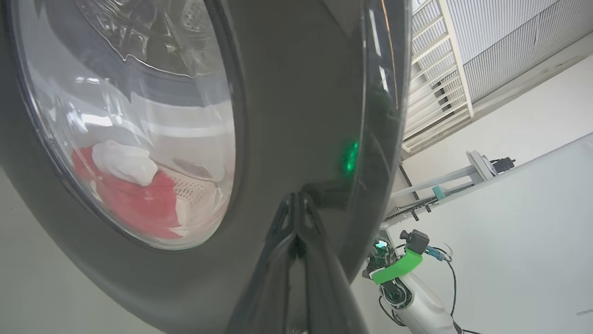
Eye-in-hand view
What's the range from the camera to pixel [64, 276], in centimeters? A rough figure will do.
44 centimeters
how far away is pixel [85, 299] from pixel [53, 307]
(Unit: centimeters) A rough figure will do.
5 centimeters
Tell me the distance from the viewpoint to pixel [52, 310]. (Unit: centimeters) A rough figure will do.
40 centimeters
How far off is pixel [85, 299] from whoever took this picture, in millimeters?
447 millimeters
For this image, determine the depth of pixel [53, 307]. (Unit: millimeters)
405 millimeters
